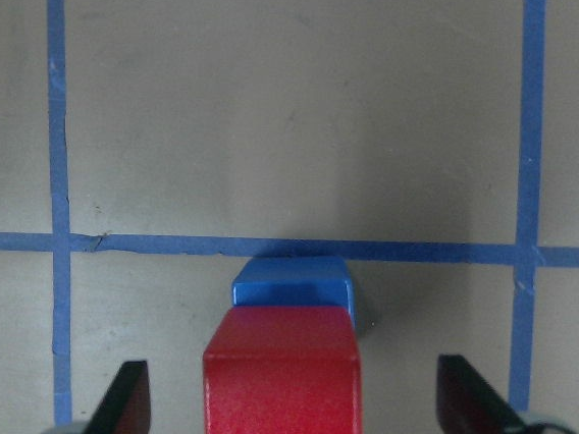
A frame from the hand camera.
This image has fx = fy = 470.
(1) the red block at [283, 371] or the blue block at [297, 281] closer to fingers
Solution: the red block
